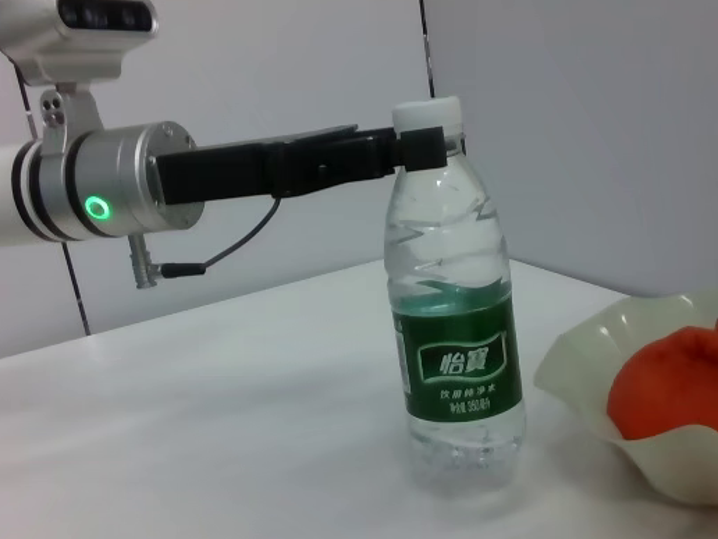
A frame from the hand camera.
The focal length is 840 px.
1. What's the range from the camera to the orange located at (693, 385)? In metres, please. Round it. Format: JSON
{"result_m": 0.40}
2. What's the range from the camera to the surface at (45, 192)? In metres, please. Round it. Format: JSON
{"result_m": 0.43}
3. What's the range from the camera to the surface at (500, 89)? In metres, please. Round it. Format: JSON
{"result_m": 0.80}
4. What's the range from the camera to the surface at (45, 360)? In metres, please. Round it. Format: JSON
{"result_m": 0.77}
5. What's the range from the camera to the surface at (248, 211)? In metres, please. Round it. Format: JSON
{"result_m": 0.88}
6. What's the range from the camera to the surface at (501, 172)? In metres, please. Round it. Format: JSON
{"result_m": 0.84}
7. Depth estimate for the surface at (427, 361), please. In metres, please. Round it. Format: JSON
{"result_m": 0.40}
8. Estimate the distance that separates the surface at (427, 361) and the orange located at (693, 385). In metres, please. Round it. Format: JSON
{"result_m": 0.13}
